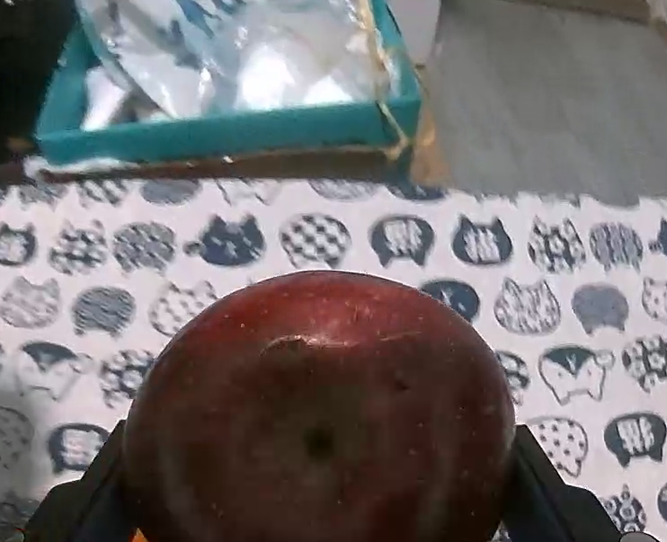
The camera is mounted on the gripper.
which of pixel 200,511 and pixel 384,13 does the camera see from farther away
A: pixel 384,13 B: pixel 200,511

A

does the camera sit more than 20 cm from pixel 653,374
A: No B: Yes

B

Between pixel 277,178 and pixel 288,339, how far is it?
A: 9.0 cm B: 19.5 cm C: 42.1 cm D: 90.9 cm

C

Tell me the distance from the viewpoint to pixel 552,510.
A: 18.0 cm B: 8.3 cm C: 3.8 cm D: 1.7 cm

B

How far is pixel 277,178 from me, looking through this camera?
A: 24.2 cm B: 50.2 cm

B

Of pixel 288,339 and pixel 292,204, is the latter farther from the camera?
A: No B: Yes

B

